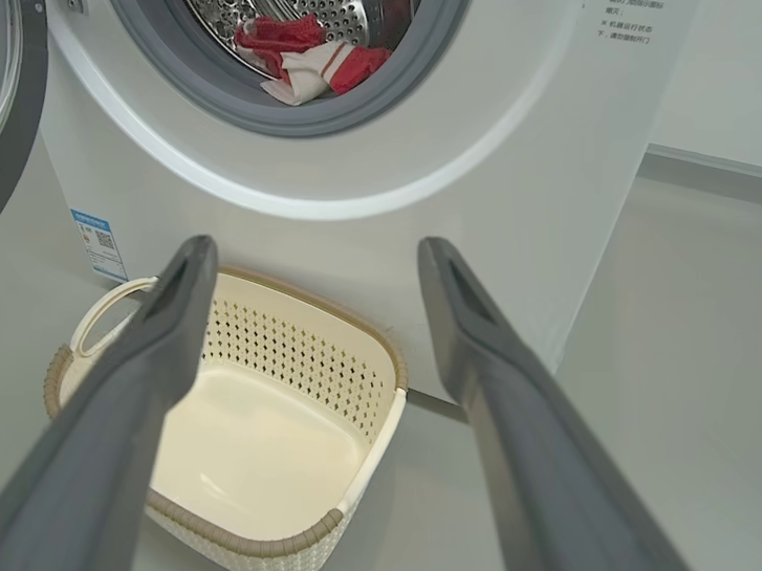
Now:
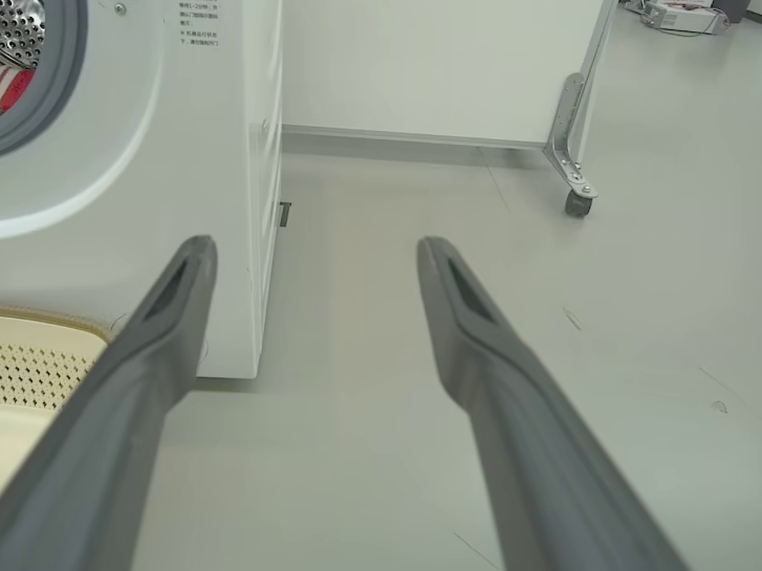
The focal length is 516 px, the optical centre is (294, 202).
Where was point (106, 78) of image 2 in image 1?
[473, 66]
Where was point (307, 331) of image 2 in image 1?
[588, 385]
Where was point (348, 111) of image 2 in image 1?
[659, 124]
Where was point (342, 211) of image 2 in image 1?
[635, 244]
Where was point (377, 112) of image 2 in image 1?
[700, 130]
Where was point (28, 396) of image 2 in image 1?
[289, 374]
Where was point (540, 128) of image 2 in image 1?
out of view
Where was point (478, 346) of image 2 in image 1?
on the gripper
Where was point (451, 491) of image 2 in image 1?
out of view
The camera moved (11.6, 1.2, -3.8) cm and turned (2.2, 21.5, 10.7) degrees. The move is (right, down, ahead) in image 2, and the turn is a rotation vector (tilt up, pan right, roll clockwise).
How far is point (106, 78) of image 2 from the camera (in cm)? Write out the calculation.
In image 1: (473, 66)
Lens distortion: small
Corrected for the turn = (473, 66) rotated by (-2.2, -21.5, -10.7) degrees = (248, 81)
Shift in x = 248 − 106 = 142 px
Pixels from centre = 248 − 294 = -46 px
Depth = (focal length × move right − pixels from centre × move ahead) / shift = (516 × 11.6 − (-46) × (-3.8)) / 142 = (5985.6 − 174.8) / 142 = 5810.8 / 142 = 40.9 cm
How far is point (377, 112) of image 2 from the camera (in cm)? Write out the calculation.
In image 1: (700, 130)
Lens distortion: too large to triangulate
Estimated depth ≈ 104.4 cm
